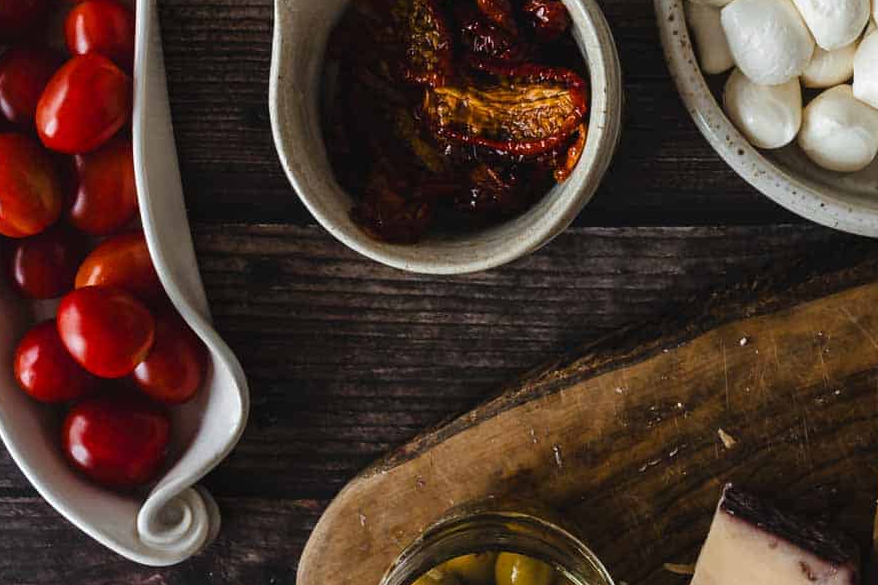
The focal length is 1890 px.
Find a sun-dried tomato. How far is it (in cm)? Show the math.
Pixel: (510, 111)
Endpoints: (424, 116), (587, 104)
Span in the image = √((587 - 424)² + (116 - 104)²) = 163 px
True span ≈ 4.6 cm
Depth = focal length × true span / span in the image = 1890 × 4.6 / 163 = 53.3 cm
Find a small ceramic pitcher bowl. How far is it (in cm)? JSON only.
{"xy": [307, 62], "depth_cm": 54.8}
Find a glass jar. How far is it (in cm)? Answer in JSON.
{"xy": [493, 539], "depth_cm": 54.1}
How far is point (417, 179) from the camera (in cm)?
55.2
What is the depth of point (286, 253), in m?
0.592
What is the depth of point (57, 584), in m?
0.605
